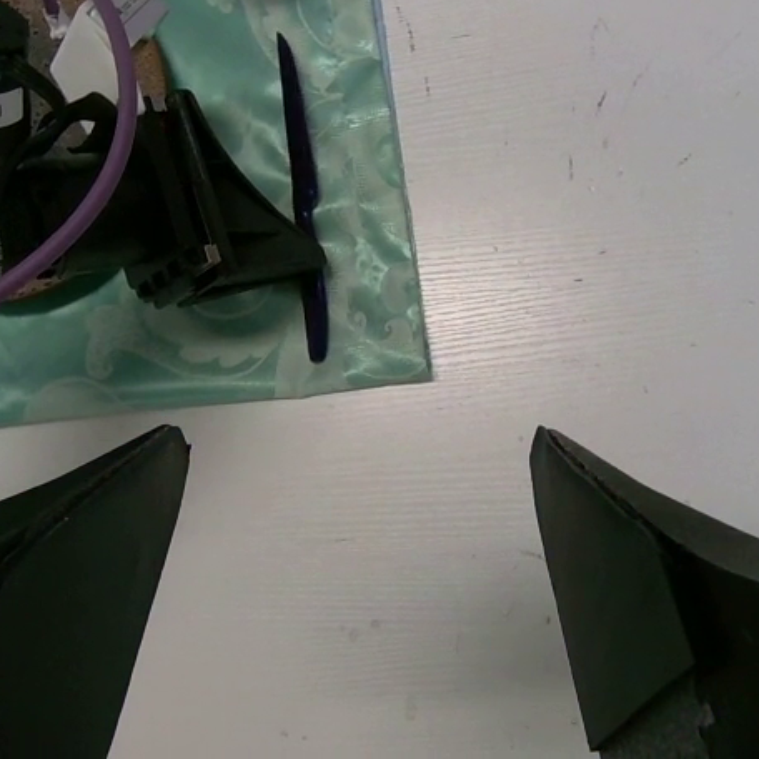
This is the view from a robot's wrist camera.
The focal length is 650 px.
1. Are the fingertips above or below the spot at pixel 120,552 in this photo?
In the photo, the fingertips are above the spot at pixel 120,552.
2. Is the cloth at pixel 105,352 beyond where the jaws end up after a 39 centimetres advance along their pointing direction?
No.
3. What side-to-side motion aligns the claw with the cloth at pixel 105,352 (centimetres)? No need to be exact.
Approximately 18 centimetres left.
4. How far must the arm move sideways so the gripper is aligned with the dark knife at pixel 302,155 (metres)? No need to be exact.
0.05 metres left.
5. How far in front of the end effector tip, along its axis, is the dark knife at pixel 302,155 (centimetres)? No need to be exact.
Around 29 centimetres forward.
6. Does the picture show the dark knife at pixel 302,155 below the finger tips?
No.
